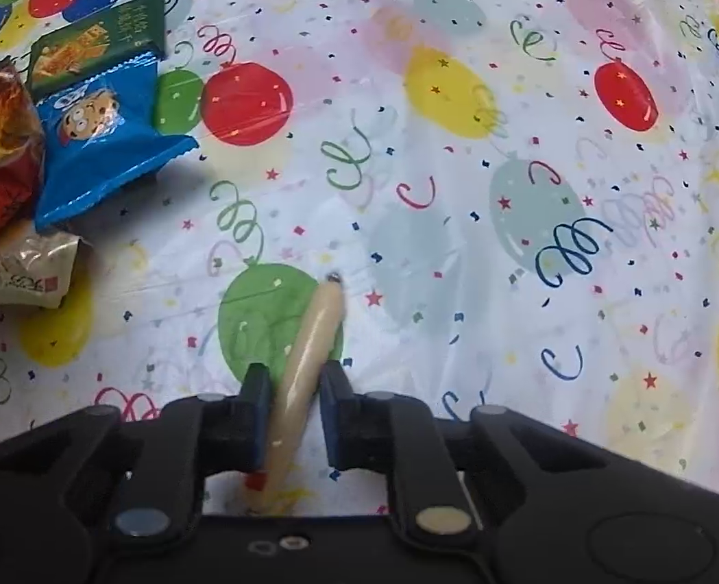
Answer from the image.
Taking the blue cookie pack @ (100, 138) as the reference, pixel (585, 81) is farther away by 2.1 in.
The distance of the blue cookie pack @ (100, 138) from the beige packet @ (22, 272) is about 2.3 in.
Looking at pixel (625, 147) and the pale sausage stick @ (306, 358), the camera sits closer to the pale sausage stick @ (306, 358).
The depth of pixel (707, 454) is 6.3 in.
